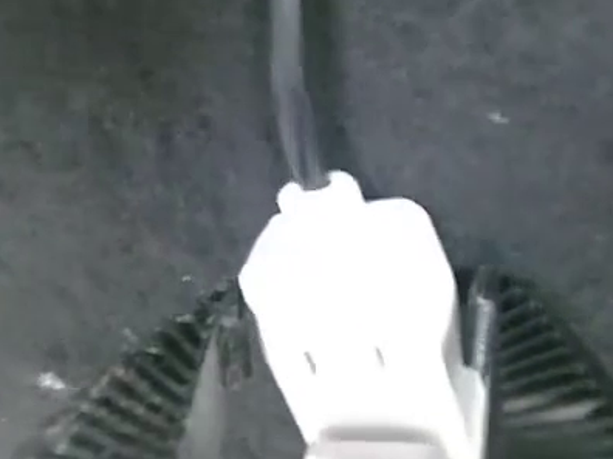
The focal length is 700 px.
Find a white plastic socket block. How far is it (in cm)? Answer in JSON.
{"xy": [349, 285], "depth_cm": 10.8}
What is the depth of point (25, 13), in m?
0.112
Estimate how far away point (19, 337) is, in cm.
15.7
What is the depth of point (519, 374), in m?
0.099
